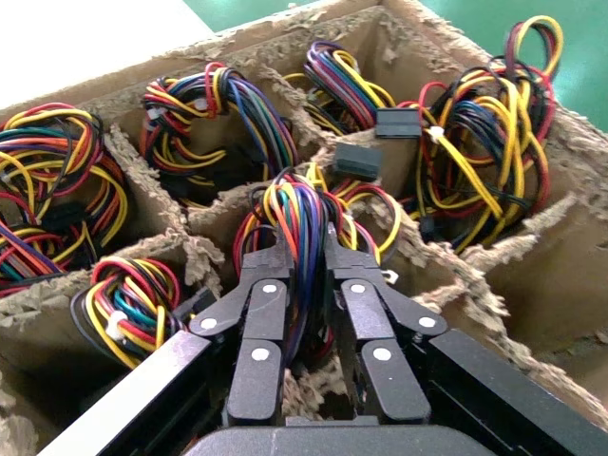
the spot at pixel <86, 25> z distance from camera ... 587 millimeters
torn cardboard divider (x, y) ... <433, 256>
